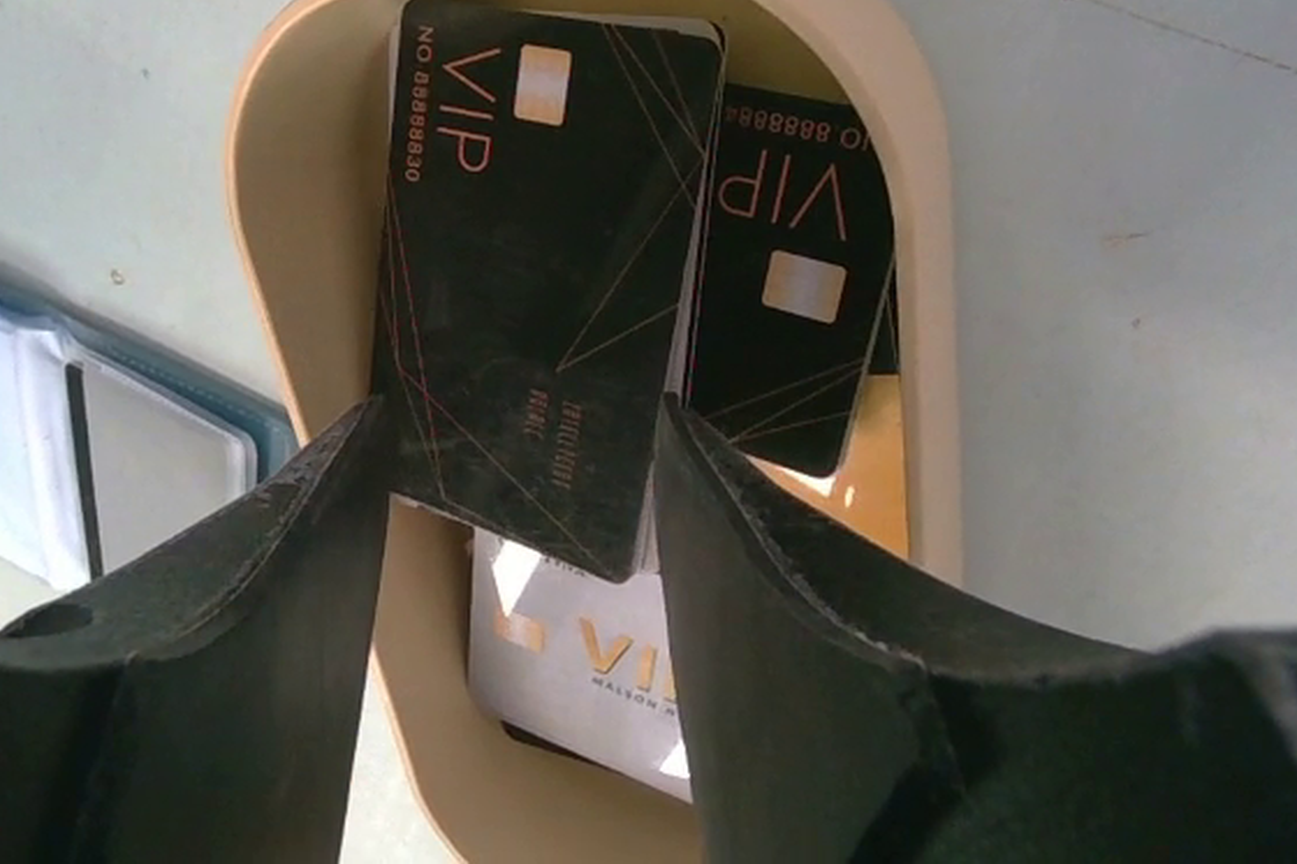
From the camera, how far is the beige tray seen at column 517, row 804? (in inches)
The beige tray seen at column 517, row 804 sits about 8.3 in away.
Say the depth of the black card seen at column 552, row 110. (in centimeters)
I'd estimate 14.6 cm.
